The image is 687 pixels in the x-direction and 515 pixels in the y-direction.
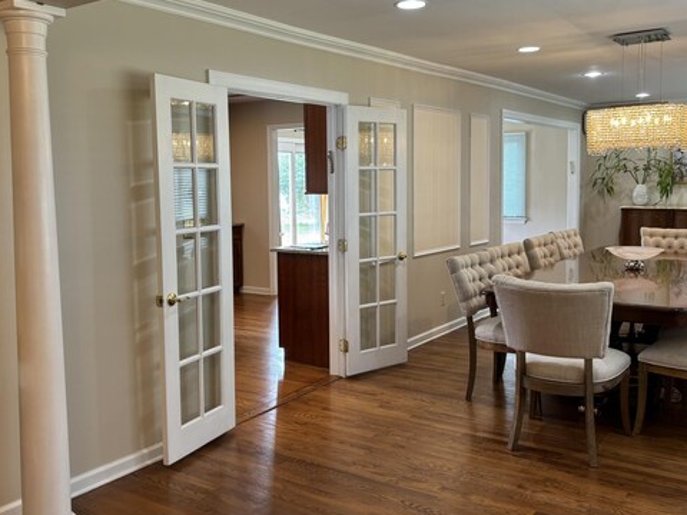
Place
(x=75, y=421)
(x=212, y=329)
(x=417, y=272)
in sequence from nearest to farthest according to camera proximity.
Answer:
(x=75, y=421) → (x=212, y=329) → (x=417, y=272)

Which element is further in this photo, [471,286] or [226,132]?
[471,286]

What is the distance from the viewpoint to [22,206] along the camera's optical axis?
2.57 m

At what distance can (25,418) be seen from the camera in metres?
2.69

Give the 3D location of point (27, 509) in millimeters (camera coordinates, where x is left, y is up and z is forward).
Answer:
(1260, -1007, 2733)

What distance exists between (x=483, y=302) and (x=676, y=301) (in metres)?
1.20

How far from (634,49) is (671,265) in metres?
1.65

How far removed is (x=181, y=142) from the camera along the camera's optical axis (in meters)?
3.38

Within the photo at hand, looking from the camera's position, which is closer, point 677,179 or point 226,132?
point 226,132

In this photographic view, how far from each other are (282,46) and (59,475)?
2.78 m

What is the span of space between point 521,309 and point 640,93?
5619mm

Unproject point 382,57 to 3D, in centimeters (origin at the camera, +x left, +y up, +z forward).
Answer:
(-30, 152, 511)

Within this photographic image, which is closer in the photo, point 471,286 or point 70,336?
point 70,336

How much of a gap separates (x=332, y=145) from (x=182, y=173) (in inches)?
62.1

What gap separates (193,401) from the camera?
3.61m

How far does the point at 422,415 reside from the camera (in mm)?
4187

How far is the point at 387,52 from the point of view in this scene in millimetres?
5048

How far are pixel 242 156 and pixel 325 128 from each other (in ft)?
12.5

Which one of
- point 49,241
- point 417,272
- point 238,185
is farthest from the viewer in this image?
point 238,185

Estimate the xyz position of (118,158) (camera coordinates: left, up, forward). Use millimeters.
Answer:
(1081, 478, 3217)

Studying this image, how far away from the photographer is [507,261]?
488cm

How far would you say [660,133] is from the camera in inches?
195

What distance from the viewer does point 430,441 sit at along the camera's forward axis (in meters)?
3.78
